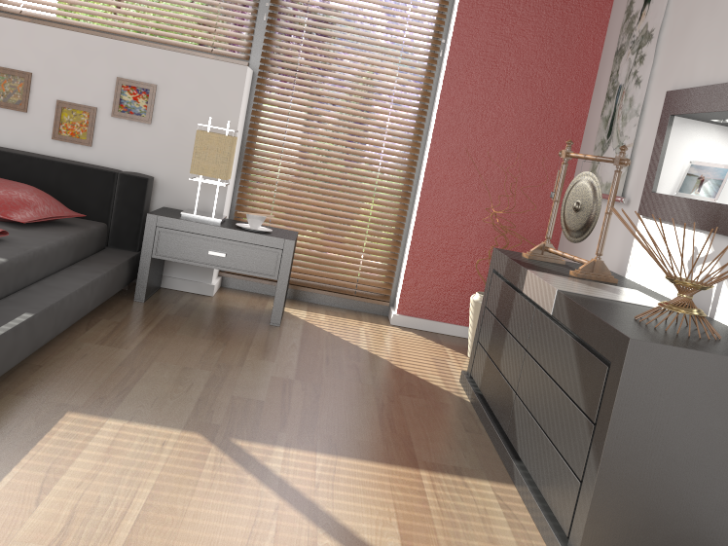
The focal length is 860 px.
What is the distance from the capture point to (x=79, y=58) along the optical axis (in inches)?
171

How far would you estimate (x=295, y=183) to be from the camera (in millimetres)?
4826

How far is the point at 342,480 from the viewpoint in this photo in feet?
7.92

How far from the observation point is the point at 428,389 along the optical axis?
11.6ft

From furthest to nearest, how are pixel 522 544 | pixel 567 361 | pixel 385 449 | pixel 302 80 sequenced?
pixel 302 80
pixel 385 449
pixel 567 361
pixel 522 544

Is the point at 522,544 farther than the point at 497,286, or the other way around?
the point at 497,286

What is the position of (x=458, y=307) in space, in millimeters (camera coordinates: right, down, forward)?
(520, 187, 4722)

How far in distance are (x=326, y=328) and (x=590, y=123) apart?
1753 millimetres

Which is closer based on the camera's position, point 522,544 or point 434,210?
point 522,544

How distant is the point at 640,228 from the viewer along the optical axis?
11.6 feet

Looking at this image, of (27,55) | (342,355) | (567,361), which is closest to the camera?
(567,361)

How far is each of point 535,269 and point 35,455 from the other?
5.84ft

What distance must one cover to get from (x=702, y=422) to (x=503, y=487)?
0.75 m

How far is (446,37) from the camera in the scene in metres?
4.70

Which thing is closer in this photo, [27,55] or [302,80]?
[27,55]

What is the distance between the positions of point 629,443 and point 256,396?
4.62ft

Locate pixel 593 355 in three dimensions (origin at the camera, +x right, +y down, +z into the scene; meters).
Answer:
(0.59, 0.21, 2.21)

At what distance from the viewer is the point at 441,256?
15.3 feet

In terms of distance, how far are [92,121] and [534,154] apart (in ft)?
7.54

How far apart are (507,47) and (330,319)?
1.71m

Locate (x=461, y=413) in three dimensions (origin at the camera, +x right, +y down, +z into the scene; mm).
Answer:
(374, 536, 3290)

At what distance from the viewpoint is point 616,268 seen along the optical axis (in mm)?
3744

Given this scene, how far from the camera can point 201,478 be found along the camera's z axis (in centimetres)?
225
